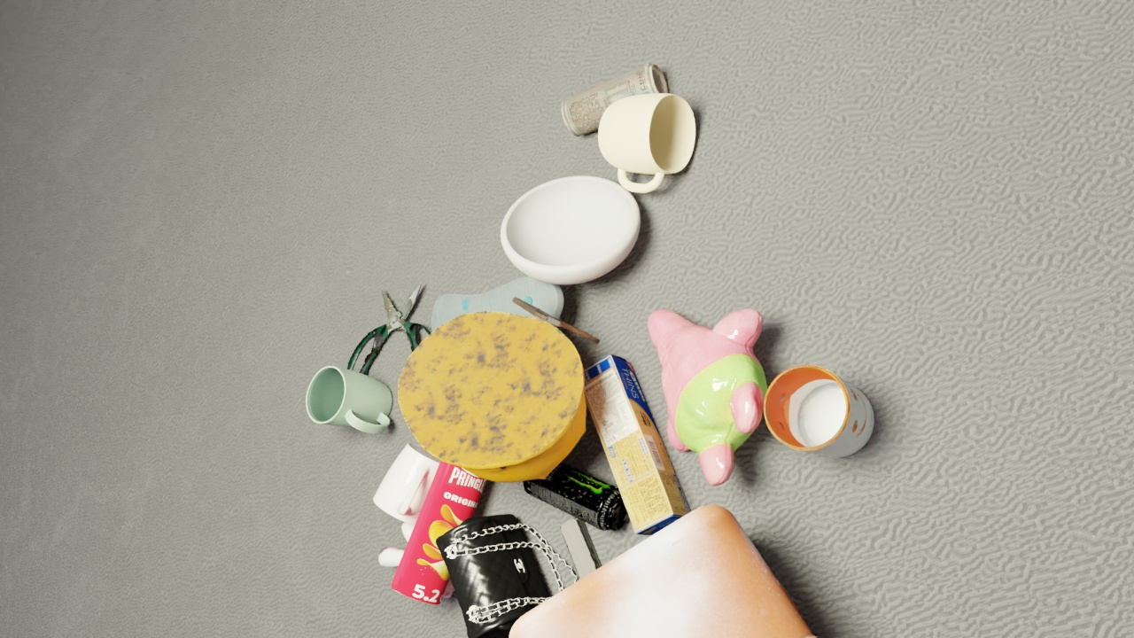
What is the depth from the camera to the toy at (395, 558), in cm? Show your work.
Edge pixels: (379, 553), (452, 592)
Physical span across the line of sight ≈ 11.2 cm
Apparent span = √((452 - 379)² + (592 - 553)²) = 83 px
Focal length ≈ 810 px
Depth = focal length × physical span / apparent span = 810 × 11.2 / 83 = 109.3 cm
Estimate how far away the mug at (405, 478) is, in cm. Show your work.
Edge pixels: (421, 452), (389, 515)
Physical span across the line of sight ≈ 9.5 cm
Apparent span = √((421 - 389)² + (515 - 452)²) = 71 px
Depth = focal length × physical span / apparent span = 810 × 9.5 / 71 = 108.4 cm
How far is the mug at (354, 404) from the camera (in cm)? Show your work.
Edge pixels: (306, 391), (392, 407)
Physical span across the line of sight ≈ 12.7 cm
Apparent span = √((392 - 306)² + (407 - 391)²) = 87 px
Depth = focal length × physical span / apparent span = 810 × 12.7 / 87 = 118.2 cm
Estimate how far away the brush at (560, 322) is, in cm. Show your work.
Edge pixels: (512, 300), (597, 343)
Physical span across the line of sight ≈ 11.6 cm
Apparent span = √((597 - 512)² + (343 - 300)²) = 95 px
Depth = focal length × physical span / apparent span = 810 × 11.6 / 95 = 98.9 cm
